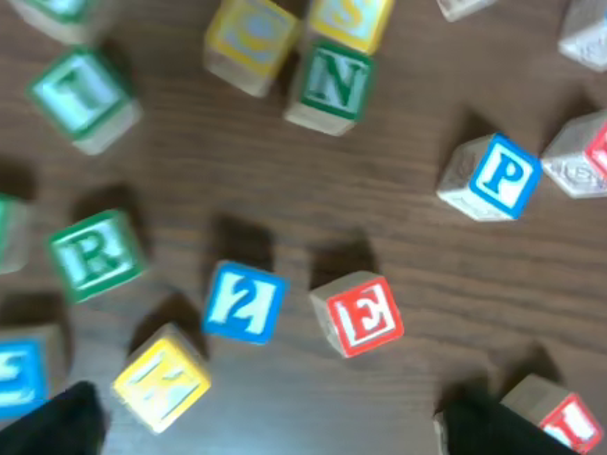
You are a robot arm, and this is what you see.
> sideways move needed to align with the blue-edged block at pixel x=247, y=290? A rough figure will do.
8 mm left
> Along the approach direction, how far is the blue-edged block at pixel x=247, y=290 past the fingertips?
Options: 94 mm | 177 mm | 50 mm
94 mm
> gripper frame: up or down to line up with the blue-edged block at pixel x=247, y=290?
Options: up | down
down
